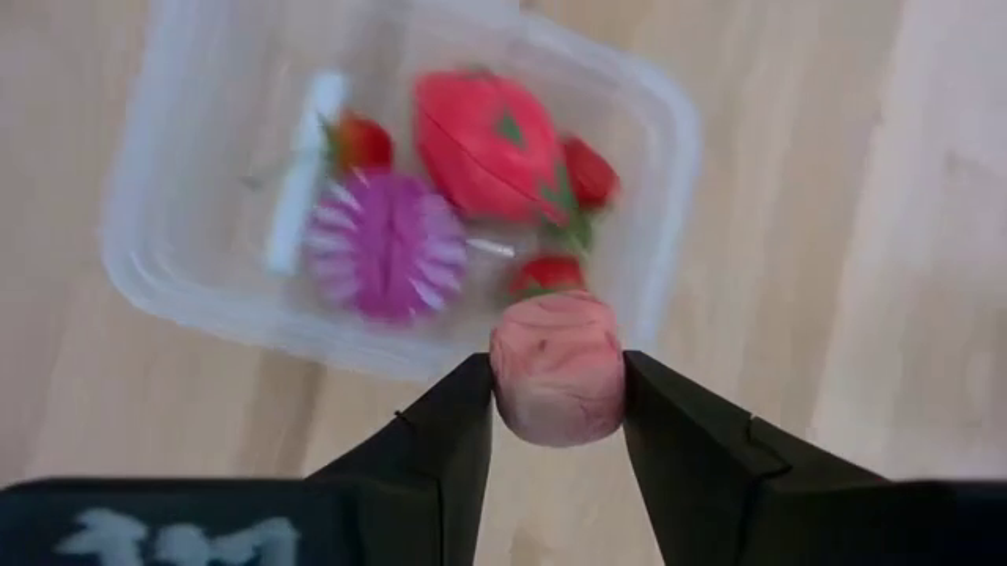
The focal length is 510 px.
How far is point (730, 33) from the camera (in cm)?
23.6
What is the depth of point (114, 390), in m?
0.187
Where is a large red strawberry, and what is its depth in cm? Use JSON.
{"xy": [488, 140], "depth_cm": 16.1}
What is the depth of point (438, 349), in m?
0.212
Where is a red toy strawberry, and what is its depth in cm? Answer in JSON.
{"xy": [551, 274], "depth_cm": 19.1}
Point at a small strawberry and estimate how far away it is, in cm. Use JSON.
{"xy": [362, 150], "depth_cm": 18.0}
